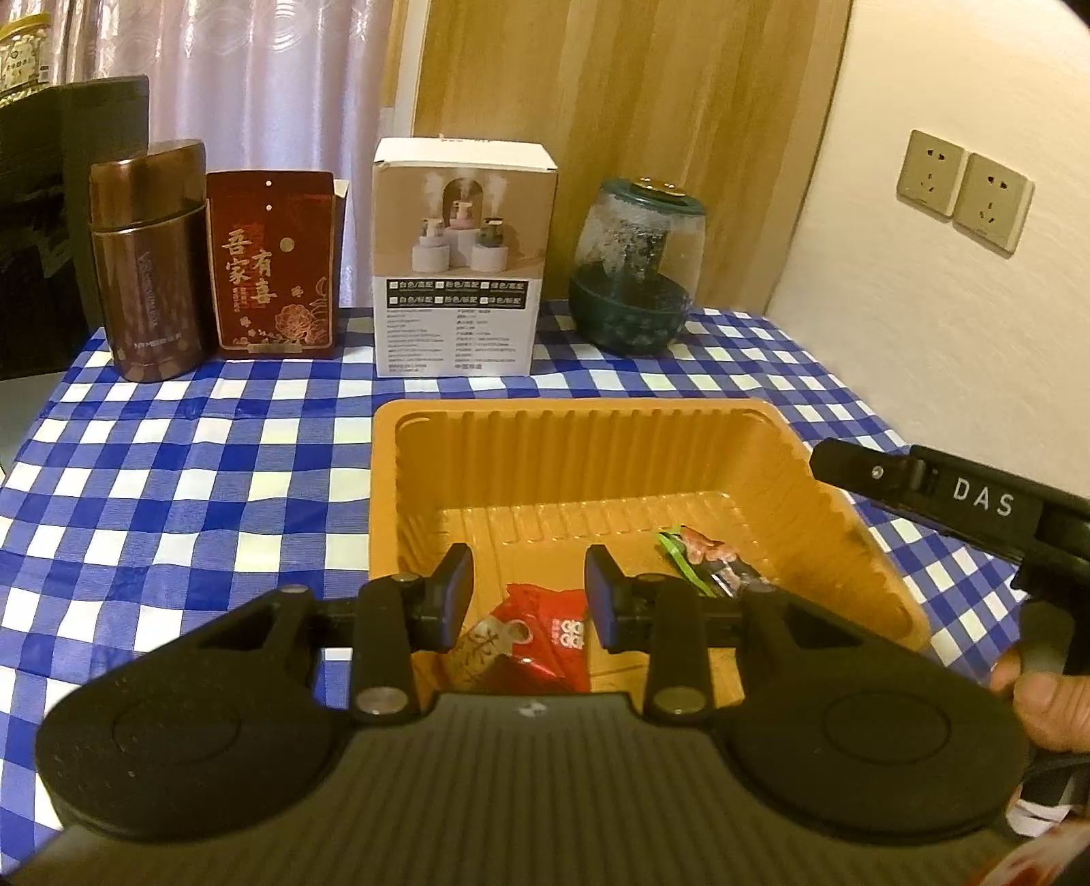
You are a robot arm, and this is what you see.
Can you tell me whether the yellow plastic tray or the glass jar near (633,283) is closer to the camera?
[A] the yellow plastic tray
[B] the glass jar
A
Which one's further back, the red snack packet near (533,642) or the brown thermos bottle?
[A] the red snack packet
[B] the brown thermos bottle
B
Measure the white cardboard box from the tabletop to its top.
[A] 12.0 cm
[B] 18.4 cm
B
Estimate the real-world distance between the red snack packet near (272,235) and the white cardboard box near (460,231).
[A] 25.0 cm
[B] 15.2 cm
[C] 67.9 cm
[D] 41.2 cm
B
